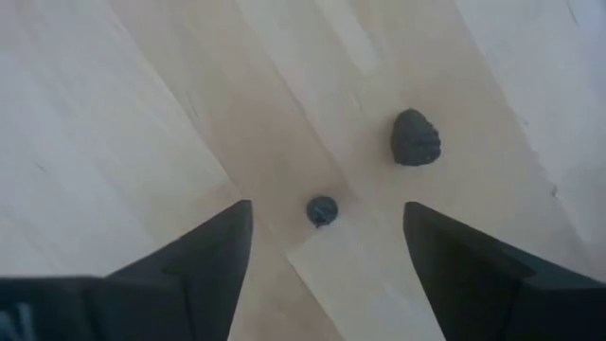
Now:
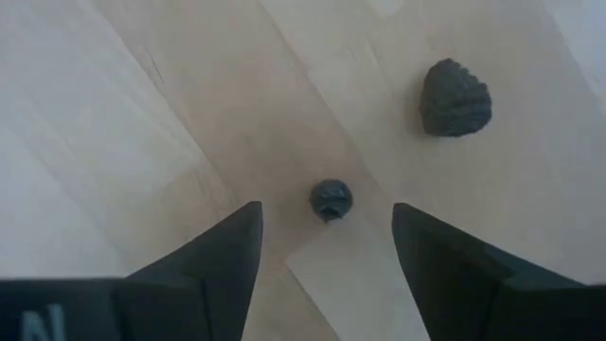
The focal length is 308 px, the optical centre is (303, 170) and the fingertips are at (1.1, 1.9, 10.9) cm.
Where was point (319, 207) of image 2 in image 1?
[313, 216]
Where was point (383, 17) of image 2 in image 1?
[365, 74]
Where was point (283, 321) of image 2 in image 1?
[284, 304]
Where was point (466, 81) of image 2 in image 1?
[423, 128]
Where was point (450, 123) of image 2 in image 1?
[411, 158]
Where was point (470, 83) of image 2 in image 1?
[426, 130]
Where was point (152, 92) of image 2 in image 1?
[188, 126]
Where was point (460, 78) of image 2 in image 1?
[420, 124]
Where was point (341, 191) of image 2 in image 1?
[329, 205]
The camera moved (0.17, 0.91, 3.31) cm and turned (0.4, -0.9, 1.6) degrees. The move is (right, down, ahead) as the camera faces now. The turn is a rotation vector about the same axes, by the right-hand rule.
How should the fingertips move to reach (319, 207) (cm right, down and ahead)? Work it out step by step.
Match in image 1: (313, 216)
Lens distortion: small
Corrected for the turn = (313, 216) rotated by (-0.4, 0.9, -1.6) degrees = (319, 218)
Parallax in y = 218 - 207 = 11 px
Pixels from centre = 218 - 170 = 48 px
Depth = (focal length * move down - pixels from centre * move ahead) / parallax = (308 * 0.91 - 48 * 3.31) / 11 = (280.28 - 158.88) / 11 = 121.4 / 11 = 11.0 cm
Right of the camera = (x - centre x) * depth / focal length = (319 - 303) * 11.0 / 308 = 0.6 cm
Down from the camera = (y - centre y) * depth / focal length = (207 - 170) * 11.0 / 308 = 1.3 cm
Offset = (right, down, depth) - fingertips = (0.6, 1.3, 11.0) - (1.1, 1.9, 10.9) = (-0.5, -0.6, 0.1) cm
Between the fingers? yes
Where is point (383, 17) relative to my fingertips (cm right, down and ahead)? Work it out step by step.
Match in image 1: (365, 74)
Lens distortion: small
Corrected for the turn = (365, 74) rotated by (-0.4, 0.9, -1.6) degrees = (367, 74)
Parallax in y = 74 - 17 = 57 px
Pixels from centre = 74 - 170 = -96 px
Depth = (focal length * move down - pixels from centre * move ahead) / parallax = (308 * 0.91 - (-96) * 3.31) / 57 = (280.28 - (-317.76)) / 57 = 598.04 / 57 = 10.5 cm
Right of the camera = (x - centre x) * depth / focal length = (383 - 303) * 10.5 / 308 = 2.7 cm
Down from the camera = (y - centre y) * depth / focal length = (17 - 170) * 10.5 / 308 = -5.2 cm
Offset = (right, down, depth) - fingertips = (2.7, -5.2, 10.5) - (1.1, 1.9, 10.9) = (1.6, -7.1, -0.4) cm
Between the fingers? no
